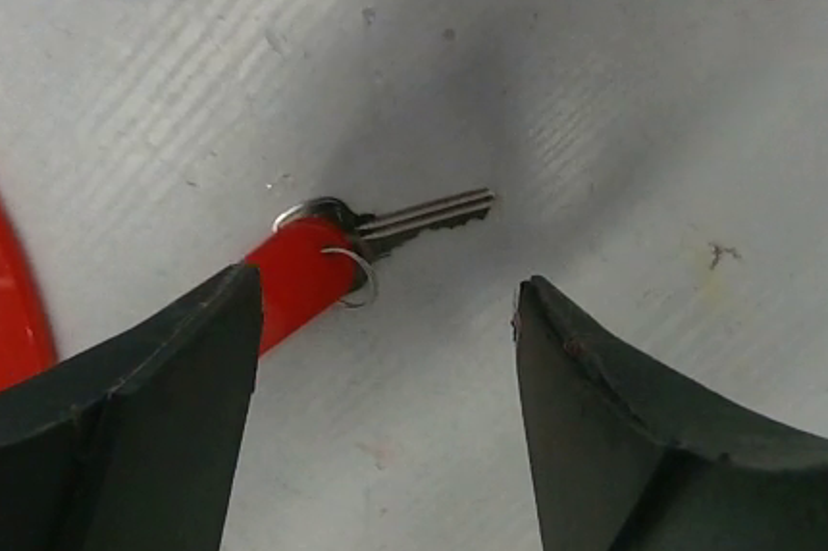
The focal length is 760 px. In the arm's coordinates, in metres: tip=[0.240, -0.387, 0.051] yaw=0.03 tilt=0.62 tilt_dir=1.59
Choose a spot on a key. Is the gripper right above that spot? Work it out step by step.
Key: pixel (314, 264)
Going straight down, the gripper lands at: (390, 234)
Offset right in the picture ≈ -0.017 m
Offset up in the picture ≈ -0.005 m
Picture right, in the arm's axes = (cos(yaw), sin(yaw)) = (cos(0.03), sin(0.03)) = (1.000, 0.030)
Picture up, in the arm's axes = (-sin(yaw), cos(yaw)) = (-0.030, 1.000)
Move = offset right * picture right + offset up * picture up = -0.017 * (1.000, 0.030) + (-0.005) * (-0.030, 1.000) = (-0.017, -0.006) m
New position = tip + move = (0.240, -0.387) + (-0.017, -0.006) = (0.223, -0.393) m
Distance to move = sqrt((-0.017)^2 + (-0.006)^2) = 0.018 m
Lined up (within 0.02 m)? 0.018 < 0.02, so yes
